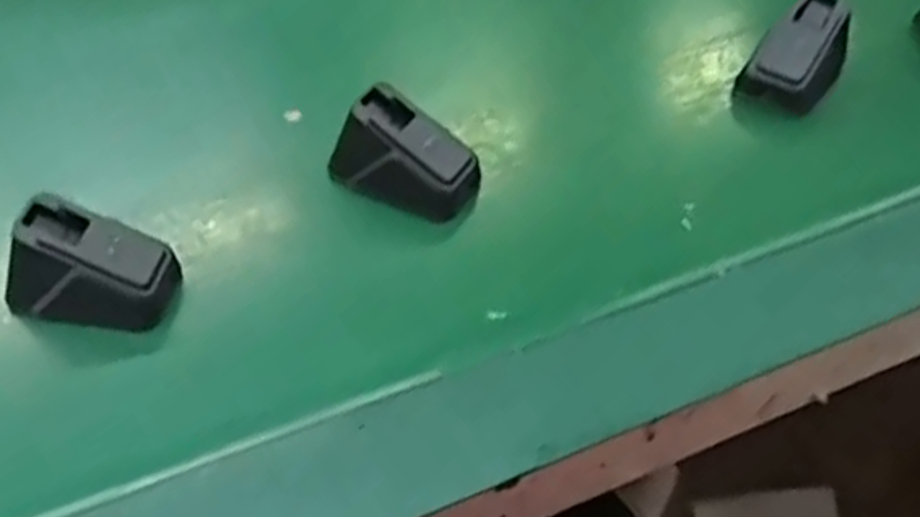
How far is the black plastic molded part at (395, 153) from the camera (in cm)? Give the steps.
Edges: (343, 124), (478, 191)
True span ≈ 7.3 cm
Span in the image = √((478 − 343)² + (191 − 124)²) = 151 px
Focal length ≈ 1010 px
Depth = focal length × true span / span in the image = 1010 × 7.3 / 151 = 48.8 cm
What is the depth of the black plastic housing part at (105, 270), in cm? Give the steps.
Edges: (10, 250), (182, 279)
True span ≈ 7.5 cm
Span in the image = √((182 − 10)² + (279 − 250)²) = 174 px
Depth = focal length × true span / span in the image = 1010 × 7.5 / 174 = 43.5 cm
